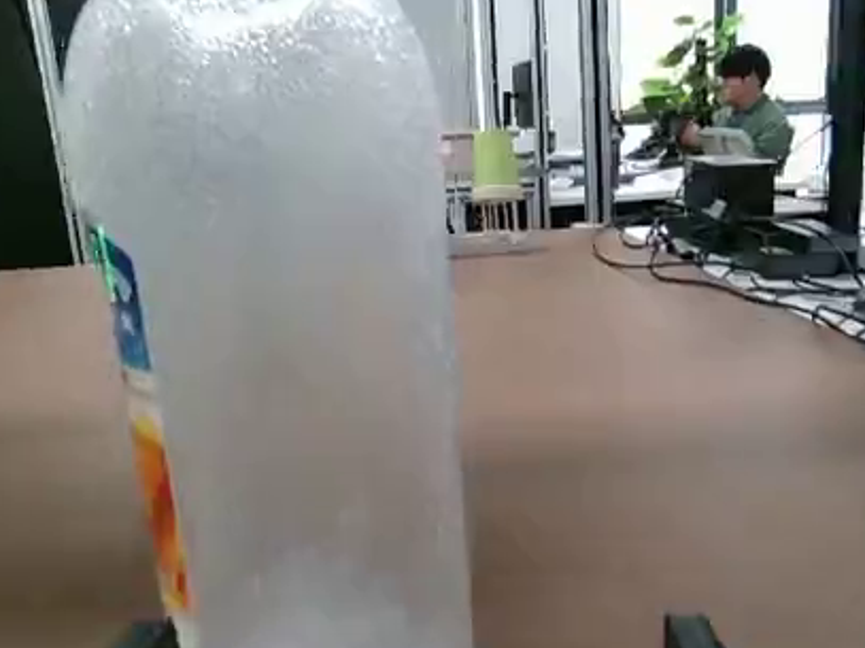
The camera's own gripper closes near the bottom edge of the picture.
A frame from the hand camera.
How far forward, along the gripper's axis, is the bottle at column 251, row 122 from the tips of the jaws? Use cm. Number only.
1.6
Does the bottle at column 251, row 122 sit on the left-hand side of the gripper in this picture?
Yes
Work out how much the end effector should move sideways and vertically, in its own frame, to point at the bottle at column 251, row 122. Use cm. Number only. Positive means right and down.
-3.5, -9.6
